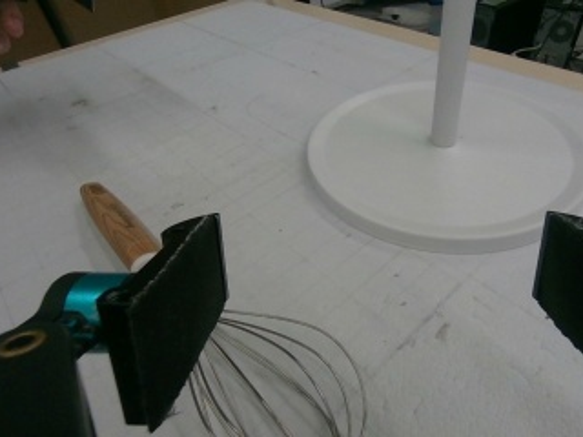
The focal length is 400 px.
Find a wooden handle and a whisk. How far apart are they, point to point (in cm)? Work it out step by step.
Wooden handle: at (124, 232), depth ≈ 23.3 cm
Whisk: at (270, 386), depth ≈ 18.4 cm
Gap in the image plane ≈ 11.8 cm
Depth gap = 23.3 − 18.4 = 4.9 cm
Total distance = √(gap in the image plane² + depth gap²) = √(11.8² + 4.9²) = 12.8 cm
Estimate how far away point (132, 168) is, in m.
0.324
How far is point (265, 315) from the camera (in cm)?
21.2
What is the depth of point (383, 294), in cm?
21.8
